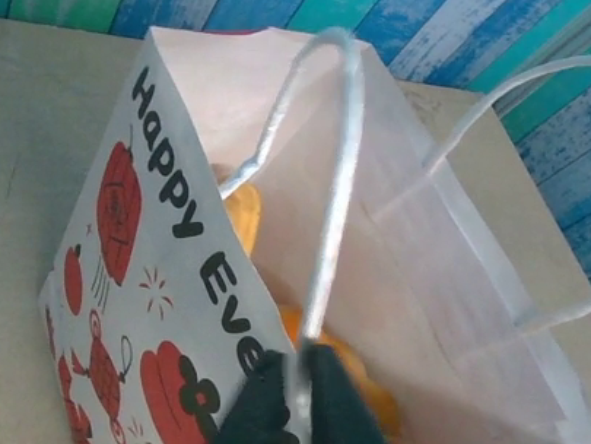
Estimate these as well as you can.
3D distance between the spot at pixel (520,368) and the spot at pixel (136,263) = 16.4cm
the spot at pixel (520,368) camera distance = 24.4cm
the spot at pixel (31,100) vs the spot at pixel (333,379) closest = the spot at pixel (333,379)
